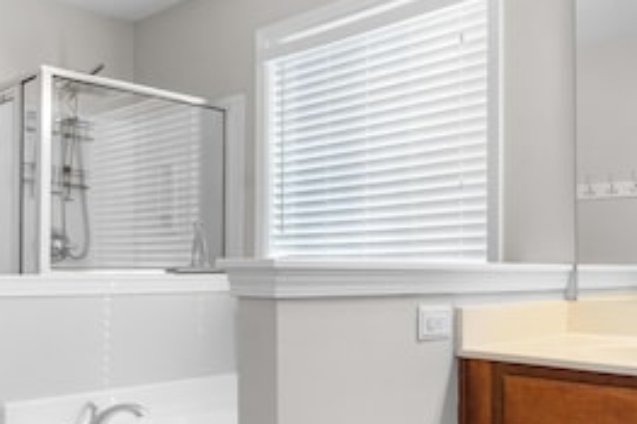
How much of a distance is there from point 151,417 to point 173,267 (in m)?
0.77

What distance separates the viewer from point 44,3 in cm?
403

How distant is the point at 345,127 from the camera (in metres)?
3.13

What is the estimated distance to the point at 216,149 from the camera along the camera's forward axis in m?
3.67

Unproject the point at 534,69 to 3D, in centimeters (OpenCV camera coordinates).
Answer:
(71, -46, 239)

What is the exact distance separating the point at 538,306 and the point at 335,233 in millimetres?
1289

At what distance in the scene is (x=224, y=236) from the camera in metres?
3.68

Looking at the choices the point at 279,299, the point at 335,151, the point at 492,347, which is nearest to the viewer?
the point at 279,299

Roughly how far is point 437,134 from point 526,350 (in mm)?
1178

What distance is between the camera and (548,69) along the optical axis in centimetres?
234

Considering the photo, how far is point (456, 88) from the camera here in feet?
8.81

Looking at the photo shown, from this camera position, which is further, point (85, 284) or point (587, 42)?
point (85, 284)

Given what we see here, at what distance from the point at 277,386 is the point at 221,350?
199 cm

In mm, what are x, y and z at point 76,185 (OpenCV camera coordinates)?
(-990, -97, 3241)

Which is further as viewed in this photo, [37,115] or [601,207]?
[37,115]

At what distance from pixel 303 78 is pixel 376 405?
2043mm

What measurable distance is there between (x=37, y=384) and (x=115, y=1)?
2.12 m

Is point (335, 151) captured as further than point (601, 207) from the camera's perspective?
Yes

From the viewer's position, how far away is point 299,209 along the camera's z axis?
11.0ft

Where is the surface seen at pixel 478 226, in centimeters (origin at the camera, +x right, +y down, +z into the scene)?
(57, 5, 256)

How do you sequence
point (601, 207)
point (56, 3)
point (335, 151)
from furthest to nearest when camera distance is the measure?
point (56, 3)
point (335, 151)
point (601, 207)

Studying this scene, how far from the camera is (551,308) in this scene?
6.72ft

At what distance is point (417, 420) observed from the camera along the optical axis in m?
1.66
